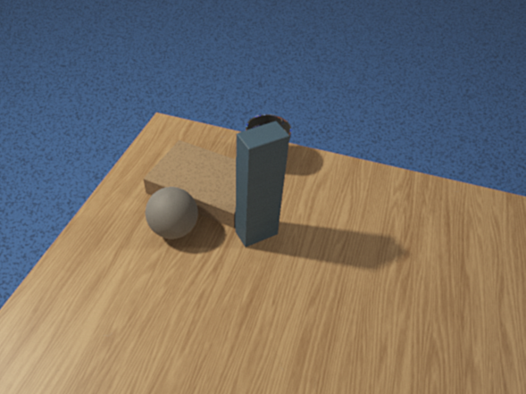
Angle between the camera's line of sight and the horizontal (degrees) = 47
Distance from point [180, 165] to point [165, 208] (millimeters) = 114
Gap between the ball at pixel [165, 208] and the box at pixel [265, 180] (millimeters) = 49
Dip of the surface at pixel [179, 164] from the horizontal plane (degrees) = 0
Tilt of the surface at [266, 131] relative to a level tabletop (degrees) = 0
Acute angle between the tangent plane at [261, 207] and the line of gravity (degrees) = 0
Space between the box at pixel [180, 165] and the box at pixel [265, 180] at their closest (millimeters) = 7
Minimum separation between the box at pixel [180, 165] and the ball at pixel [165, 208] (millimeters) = 4
